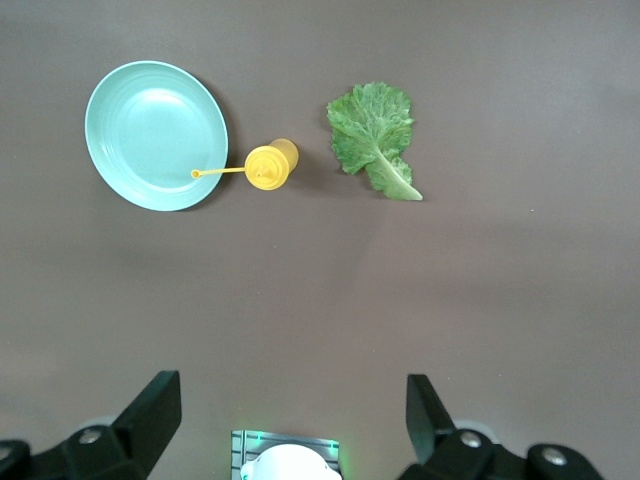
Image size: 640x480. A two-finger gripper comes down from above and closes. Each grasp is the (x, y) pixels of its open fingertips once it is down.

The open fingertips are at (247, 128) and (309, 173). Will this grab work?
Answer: No

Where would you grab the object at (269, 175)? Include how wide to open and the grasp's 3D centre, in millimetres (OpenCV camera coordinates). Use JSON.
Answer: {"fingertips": [[247, 142], [277, 196]], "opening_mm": 66, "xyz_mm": [-66, -79, 427]}

